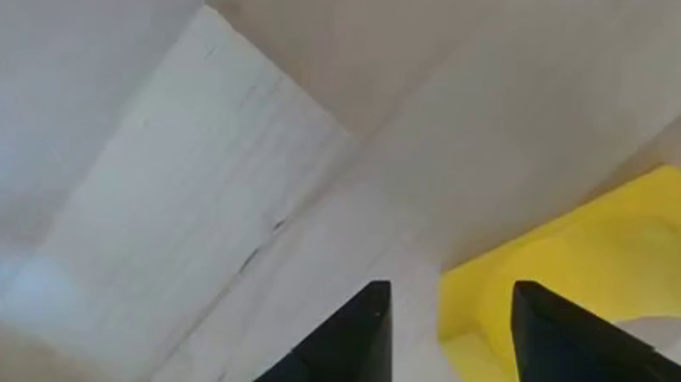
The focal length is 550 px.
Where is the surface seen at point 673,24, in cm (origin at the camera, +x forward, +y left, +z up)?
(11.2, -7.0, 3.5)

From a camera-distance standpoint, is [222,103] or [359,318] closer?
[359,318]

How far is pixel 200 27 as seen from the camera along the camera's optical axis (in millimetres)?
129

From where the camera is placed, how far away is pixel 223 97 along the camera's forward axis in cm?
13.3

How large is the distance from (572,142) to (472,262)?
0.122 ft

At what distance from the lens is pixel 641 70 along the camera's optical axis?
116mm

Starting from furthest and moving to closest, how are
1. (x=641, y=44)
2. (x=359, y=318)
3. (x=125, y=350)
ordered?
1. (x=125, y=350)
2. (x=641, y=44)
3. (x=359, y=318)

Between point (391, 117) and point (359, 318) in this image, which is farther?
point (391, 117)

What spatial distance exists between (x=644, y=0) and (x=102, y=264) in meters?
0.147

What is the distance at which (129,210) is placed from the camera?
0.483ft

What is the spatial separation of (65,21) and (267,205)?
62 mm

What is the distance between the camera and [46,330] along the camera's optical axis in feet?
0.539

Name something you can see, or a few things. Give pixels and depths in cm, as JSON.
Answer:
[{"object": "yellow arch-shaped block", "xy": [607, 289], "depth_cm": 12.8}]

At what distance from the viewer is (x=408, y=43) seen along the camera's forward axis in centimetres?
12.2

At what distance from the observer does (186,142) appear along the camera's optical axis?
138mm

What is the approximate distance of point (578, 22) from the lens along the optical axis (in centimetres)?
11.5

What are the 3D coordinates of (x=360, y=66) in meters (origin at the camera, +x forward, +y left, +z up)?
(0.126, -0.005, 0.028)

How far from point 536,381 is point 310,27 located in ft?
0.284
